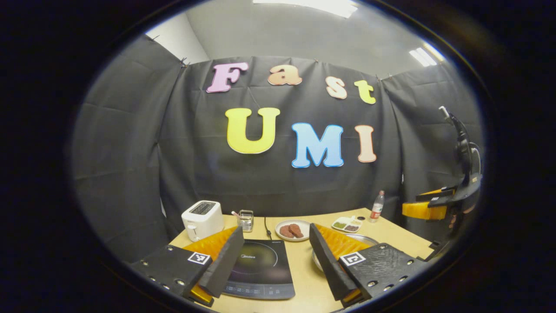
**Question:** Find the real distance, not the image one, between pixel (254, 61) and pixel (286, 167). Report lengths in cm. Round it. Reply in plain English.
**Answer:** 102 centimeters

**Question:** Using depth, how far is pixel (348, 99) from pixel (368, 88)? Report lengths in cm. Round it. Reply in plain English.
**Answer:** It comes to 37 centimeters.

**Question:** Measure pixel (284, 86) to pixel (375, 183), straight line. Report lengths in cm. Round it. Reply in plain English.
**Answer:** roughly 117 centimeters

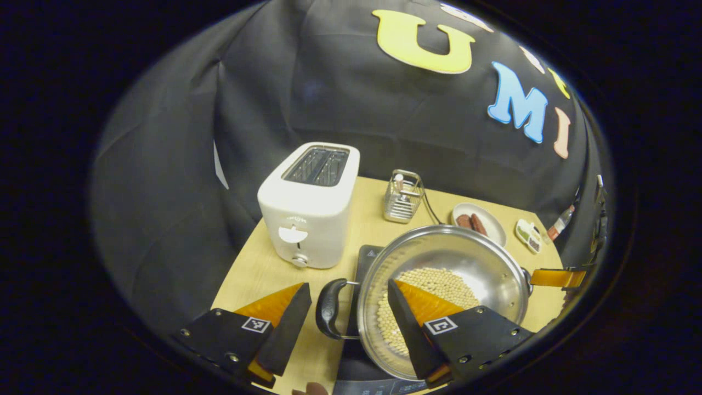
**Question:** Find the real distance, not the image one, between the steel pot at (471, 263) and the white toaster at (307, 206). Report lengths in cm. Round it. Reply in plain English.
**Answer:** 30 centimeters

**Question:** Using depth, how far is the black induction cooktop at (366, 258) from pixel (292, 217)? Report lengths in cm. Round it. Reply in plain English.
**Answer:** It comes to 16 centimeters.

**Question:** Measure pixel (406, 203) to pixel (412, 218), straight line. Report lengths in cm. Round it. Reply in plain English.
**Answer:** roughly 8 centimeters

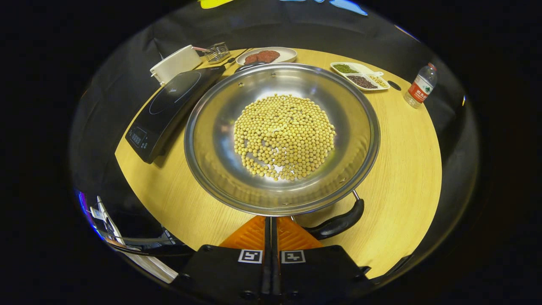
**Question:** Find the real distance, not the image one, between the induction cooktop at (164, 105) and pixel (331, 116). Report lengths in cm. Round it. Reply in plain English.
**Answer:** 39 centimeters

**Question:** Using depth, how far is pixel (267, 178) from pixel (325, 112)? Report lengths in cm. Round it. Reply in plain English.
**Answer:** It comes to 15 centimeters.

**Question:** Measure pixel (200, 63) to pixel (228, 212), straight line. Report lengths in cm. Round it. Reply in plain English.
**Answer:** roughly 77 centimeters

